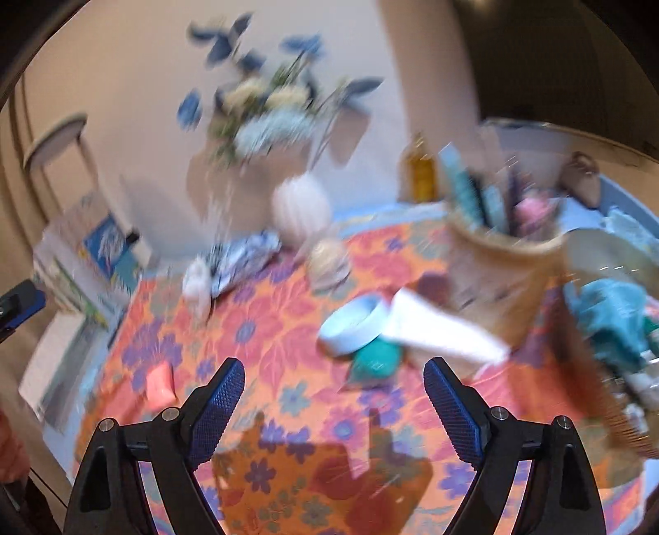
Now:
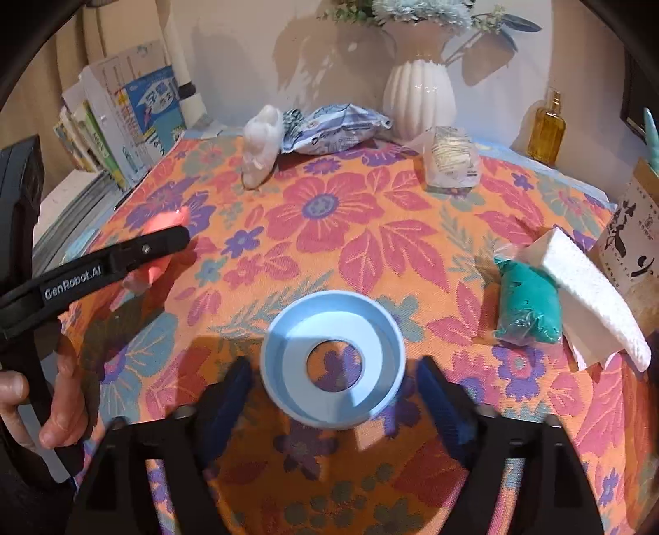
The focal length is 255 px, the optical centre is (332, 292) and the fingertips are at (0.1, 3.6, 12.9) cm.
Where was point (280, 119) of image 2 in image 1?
[204, 270]
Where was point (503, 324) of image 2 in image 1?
[352, 383]
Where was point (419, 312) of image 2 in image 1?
[307, 389]
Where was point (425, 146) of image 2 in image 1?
[305, 257]
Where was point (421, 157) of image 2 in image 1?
[307, 264]
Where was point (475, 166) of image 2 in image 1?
[342, 259]
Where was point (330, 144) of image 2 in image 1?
[245, 273]
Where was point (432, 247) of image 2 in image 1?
[314, 341]
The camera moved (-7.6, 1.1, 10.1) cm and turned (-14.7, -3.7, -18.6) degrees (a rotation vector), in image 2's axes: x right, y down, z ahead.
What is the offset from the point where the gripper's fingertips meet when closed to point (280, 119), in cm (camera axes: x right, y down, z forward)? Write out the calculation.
In image 1: (204, 270)
Lens distortion: too large to triangulate
Depth by eye ≈ 22.0 cm
Right of the camera ≈ -5.5 cm
Down from the camera ≈ -18.2 cm
Offset = (right, down, depth) - fingertips = (-5.5, -18.2, 22.0) - (0.1, 3.6, 12.9) = (-5.6, -21.8, 9.1) cm
Would the fingertips close on that exact spot? no
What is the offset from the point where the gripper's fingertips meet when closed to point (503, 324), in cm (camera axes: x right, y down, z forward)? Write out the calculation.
In image 1: (352, 383)
Lens distortion: too large to triangulate
Depth by eye ≈ 11.0 cm
Right of the camera ≈ 8.9 cm
Down from the camera ≈ 1.7 cm
Offset = (right, down, depth) - fingertips = (8.9, 1.7, 11.0) - (0.1, 3.6, 12.9) = (8.8, -1.9, -1.9) cm
Would the fingertips close on that exact spot? no
